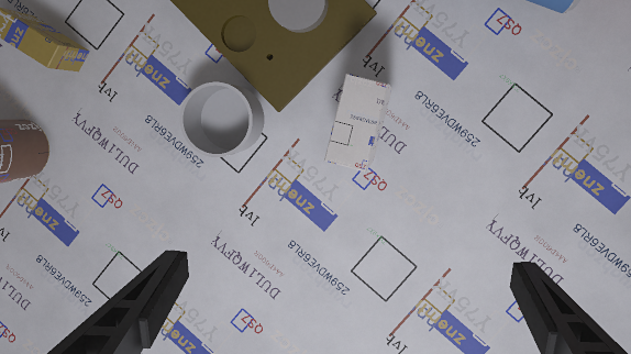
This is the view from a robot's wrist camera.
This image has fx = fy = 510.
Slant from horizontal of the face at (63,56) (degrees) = 90
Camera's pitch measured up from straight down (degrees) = 13
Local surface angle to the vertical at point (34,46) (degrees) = 90
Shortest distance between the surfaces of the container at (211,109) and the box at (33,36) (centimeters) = 11.0
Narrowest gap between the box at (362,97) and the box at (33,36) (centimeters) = 23.3
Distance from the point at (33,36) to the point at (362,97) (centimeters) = 27.4
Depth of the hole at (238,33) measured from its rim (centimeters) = 0.6
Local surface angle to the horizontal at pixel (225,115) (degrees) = 0
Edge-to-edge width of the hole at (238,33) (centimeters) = 3.0
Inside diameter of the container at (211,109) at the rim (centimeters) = 5.4
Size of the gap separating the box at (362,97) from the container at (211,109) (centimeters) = 6.7
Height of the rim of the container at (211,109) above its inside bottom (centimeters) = 3.3
